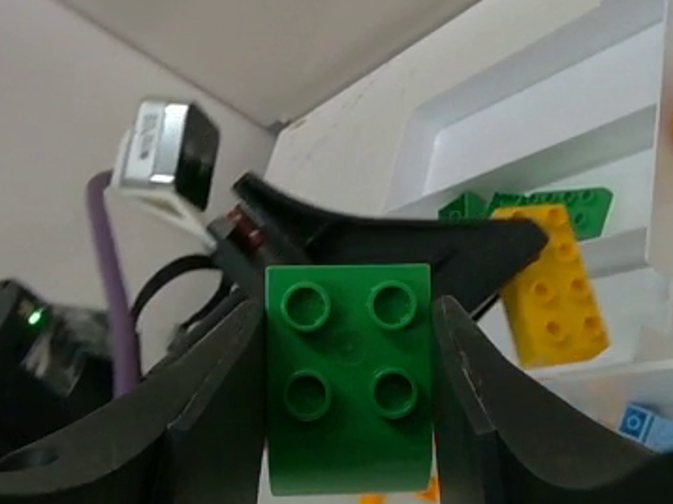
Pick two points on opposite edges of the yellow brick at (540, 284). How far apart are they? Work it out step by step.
True size ≈ 3.3 cm
Edges: (502, 295), (585, 273)
Size in the image = √((585 - 502)² + (295 - 273)²) = 86 px
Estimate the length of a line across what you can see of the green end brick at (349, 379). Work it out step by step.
True size ≈ 4.1 cm
Edges: (348, 266), (351, 492)
Size in the image = √((351 - 348)² + (492 - 266)²) = 226 px
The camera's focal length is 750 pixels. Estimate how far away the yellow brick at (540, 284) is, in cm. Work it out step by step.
Distance from the camera = focal length × true size / size in the image = 750 × 3.3 / 86 = 28.8 cm
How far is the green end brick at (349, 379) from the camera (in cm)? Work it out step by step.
Distance from the camera = focal length × true size / size in the image = 750 × 4.1 / 226 = 13.6 cm
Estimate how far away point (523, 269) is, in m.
0.29
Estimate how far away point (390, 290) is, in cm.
13.7
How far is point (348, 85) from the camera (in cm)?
94.3
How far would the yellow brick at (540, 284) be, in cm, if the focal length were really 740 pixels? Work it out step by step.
Distance from the camera = focal length × true size / size in the image = 740 × 3.3 / 86 = 28.4 cm
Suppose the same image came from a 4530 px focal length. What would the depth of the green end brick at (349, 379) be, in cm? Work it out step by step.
Distance from the camera = focal length × true size / size in the image = 4530 × 4.1 / 226 = 82.2 cm
